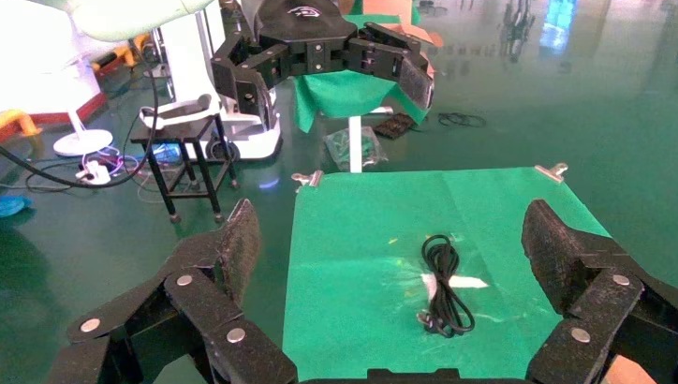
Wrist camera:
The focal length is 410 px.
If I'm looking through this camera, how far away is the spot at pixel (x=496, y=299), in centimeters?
around 63 cm

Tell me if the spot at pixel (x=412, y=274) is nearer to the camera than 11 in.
nope

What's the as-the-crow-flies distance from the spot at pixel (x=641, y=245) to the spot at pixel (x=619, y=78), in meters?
around 2.00 m

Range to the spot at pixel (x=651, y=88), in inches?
around 111 in

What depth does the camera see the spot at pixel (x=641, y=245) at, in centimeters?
around 159 cm

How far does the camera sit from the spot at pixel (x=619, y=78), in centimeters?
around 299 cm

